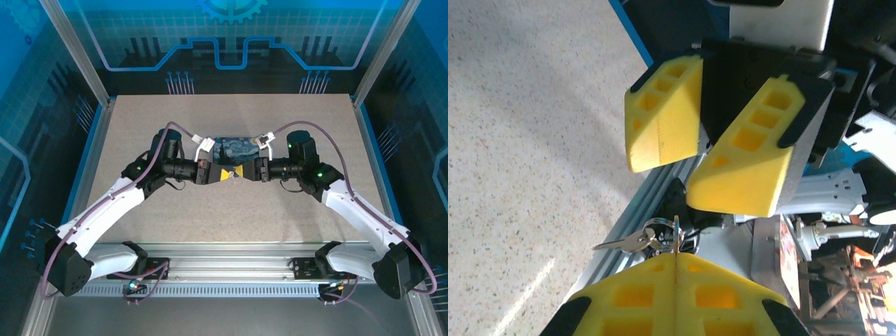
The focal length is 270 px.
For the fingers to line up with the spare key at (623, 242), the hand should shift 81 millimeters left.
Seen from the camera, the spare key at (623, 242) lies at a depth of 424 millimeters.
